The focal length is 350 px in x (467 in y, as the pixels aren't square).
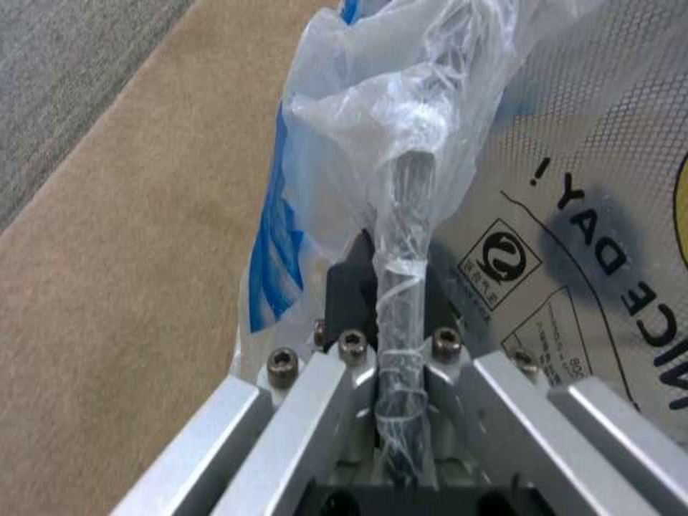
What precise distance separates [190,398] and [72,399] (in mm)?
120

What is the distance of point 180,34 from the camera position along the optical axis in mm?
524

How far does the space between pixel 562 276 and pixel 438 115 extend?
19.1 cm

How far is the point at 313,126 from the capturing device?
0.426ft

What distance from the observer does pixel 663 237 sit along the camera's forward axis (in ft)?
0.621

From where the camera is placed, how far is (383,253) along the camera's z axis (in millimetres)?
103

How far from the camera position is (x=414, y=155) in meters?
0.102

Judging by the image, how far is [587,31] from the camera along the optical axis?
168mm

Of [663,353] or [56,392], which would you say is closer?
[663,353]

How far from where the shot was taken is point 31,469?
0.342m

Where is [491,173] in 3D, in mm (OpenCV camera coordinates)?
(101, -45, 242)

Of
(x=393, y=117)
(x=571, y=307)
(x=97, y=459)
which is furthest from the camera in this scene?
(x=97, y=459)

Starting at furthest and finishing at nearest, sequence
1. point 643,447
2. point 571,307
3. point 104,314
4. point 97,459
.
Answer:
point 104,314 > point 97,459 > point 571,307 > point 643,447

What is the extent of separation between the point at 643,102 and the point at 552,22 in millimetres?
55

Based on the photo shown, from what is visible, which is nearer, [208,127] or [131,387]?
[131,387]

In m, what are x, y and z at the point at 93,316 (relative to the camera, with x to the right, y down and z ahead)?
(-0.284, 0.047, 0.392)

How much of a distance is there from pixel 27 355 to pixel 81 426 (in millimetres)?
87

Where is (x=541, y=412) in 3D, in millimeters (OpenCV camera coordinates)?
(41, 24, 73)

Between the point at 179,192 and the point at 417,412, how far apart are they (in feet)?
1.423

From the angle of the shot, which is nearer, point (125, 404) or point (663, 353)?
point (663, 353)

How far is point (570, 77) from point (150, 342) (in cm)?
42.1

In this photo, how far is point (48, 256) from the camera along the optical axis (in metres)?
0.405

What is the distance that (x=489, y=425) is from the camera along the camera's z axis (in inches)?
3.27
